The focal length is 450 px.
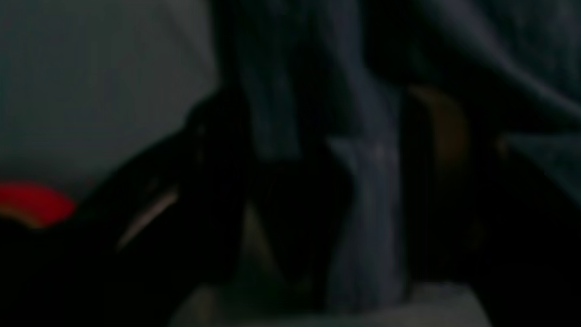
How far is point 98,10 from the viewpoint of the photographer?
0.152m

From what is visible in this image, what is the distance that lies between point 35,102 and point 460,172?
0.446ft

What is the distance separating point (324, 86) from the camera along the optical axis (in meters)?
0.140

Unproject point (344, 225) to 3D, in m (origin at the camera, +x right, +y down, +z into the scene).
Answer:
(0.018, 0.020, 0.146)

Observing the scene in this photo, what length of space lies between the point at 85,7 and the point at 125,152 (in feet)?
0.155

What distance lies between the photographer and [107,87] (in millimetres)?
154

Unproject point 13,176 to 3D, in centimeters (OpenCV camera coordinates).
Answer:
(-8.8, 0.4, 15.6)

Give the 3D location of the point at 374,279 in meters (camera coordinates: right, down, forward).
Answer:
(0.030, 0.041, 0.158)

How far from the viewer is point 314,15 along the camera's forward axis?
140mm

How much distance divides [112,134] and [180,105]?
2.4 centimetres

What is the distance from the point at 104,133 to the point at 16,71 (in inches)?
1.27

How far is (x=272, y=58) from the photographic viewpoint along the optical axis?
0.480 ft

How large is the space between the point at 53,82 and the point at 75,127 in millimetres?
16

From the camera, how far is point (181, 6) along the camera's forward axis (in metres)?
0.152

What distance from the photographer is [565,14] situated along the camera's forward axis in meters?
0.143

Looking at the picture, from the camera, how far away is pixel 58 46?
15.2 cm

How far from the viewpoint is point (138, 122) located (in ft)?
0.511
